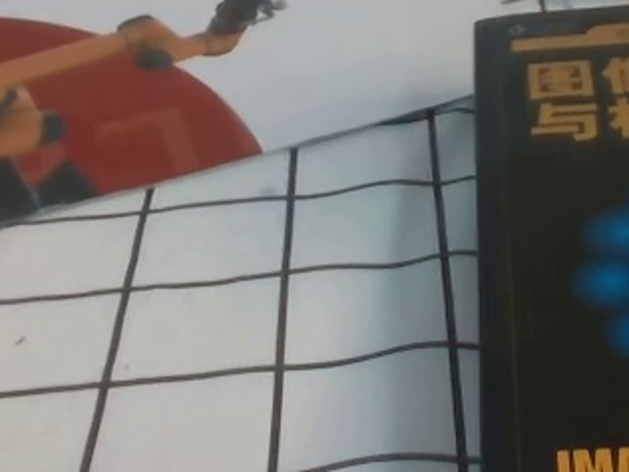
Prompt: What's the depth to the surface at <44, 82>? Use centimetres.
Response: 46.9

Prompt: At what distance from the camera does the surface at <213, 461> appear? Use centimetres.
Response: 30.7

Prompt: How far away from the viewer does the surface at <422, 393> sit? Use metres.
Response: 0.311

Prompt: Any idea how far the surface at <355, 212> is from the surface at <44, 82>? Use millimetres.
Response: 154

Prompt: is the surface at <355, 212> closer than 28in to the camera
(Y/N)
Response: Y

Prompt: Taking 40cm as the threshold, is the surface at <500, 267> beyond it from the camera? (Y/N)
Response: N

